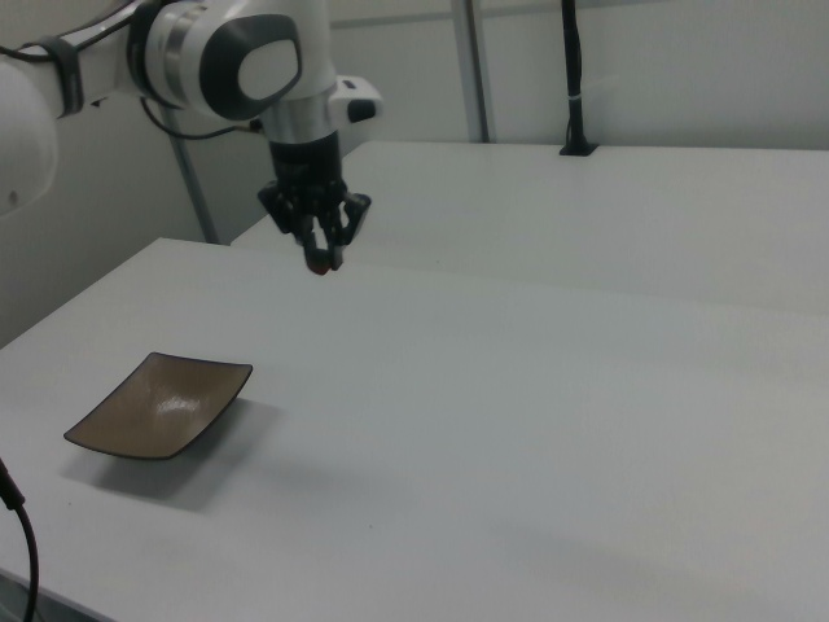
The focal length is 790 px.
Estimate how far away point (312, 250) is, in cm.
94.6
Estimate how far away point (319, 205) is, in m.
0.874
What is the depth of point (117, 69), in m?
0.724
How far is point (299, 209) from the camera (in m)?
0.892
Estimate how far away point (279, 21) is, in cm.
71.0
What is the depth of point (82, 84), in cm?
69.3
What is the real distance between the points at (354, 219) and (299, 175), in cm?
8.0
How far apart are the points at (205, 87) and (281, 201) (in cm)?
25.2
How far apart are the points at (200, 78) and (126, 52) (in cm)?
9.6
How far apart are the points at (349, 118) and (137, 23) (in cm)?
22.0
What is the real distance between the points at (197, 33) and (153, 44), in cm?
5.1
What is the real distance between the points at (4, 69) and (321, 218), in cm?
38.8
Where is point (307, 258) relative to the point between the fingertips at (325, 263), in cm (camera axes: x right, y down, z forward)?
-2.1, -0.6, -1.0
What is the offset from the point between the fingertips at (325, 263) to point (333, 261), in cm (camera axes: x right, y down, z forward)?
1.2, -0.2, -2.3
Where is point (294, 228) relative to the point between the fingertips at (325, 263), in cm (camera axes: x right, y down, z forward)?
-3.4, -4.0, -2.7
